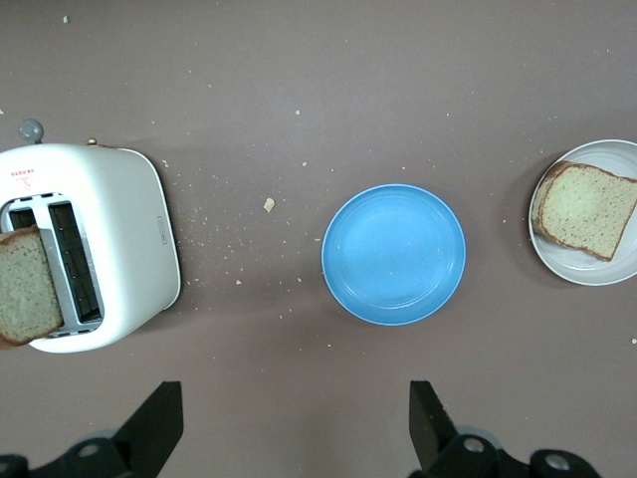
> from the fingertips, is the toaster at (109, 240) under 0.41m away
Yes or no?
Yes
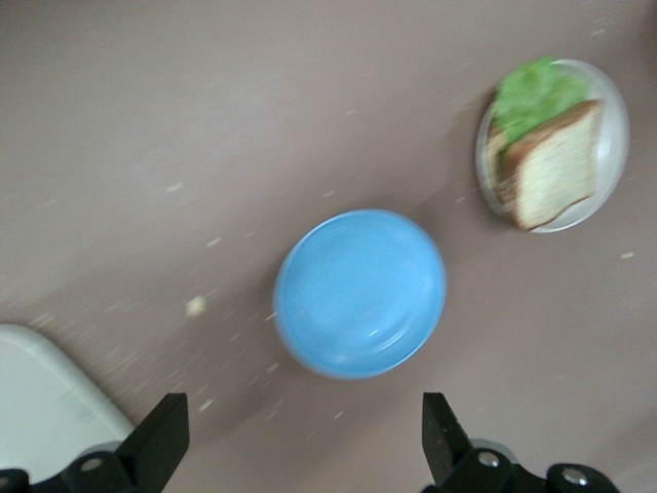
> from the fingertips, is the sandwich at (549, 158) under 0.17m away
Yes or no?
No
